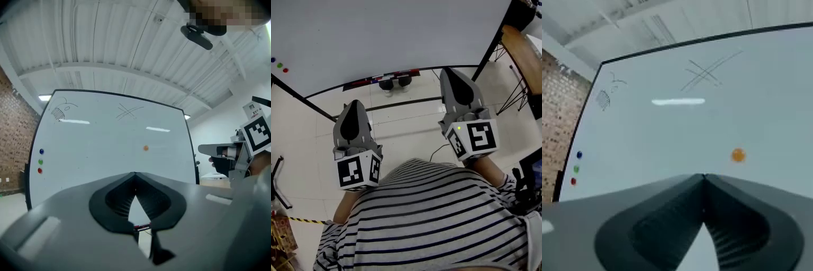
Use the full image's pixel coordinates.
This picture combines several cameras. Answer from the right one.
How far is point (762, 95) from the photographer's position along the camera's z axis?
41.3cm

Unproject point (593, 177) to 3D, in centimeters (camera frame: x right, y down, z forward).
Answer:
(-30.9, 16.4, 64.0)

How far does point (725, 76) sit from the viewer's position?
0.485 m

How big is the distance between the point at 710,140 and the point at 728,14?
193.3 centimetres

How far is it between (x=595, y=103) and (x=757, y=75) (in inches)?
27.46

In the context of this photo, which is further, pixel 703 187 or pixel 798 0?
pixel 798 0

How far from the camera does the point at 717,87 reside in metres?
0.490

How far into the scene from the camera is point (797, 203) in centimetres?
6.6

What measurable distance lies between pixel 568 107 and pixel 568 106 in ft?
0.062

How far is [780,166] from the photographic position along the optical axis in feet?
1.171

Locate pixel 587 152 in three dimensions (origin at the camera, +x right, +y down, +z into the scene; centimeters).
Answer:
(-36.3, 8.1, 69.7)

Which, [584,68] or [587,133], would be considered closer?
[587,133]

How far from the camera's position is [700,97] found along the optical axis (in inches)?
20.08

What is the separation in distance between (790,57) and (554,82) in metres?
3.178

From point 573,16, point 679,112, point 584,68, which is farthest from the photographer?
point 584,68

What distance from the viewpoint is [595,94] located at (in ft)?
2.610

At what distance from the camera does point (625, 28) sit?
199.4 centimetres
